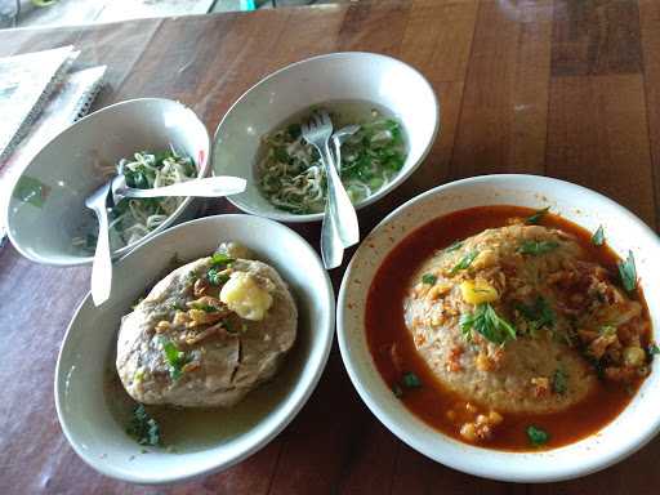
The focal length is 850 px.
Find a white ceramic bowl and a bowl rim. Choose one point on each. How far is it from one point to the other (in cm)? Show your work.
White ceramic bowl: at (102, 344), depth: about 53.7 cm
Bowl rim: at (252, 446), depth: about 44.7 cm
Gap across the image: about 11.2 cm
Depth gap = 53.7 - 44.7 = 9.0 cm
Total distance = sqrt(gap across the image^2 + depth gap^2) = sqrt(11.2^2 + 9.0^2) = 14.4 cm
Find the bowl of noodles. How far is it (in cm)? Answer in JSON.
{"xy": [349, 103], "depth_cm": 66.7}
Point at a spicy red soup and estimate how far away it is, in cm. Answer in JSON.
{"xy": [469, 410], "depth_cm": 46.1}
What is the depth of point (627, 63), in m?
0.640
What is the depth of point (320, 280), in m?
0.511
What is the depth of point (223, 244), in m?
0.560
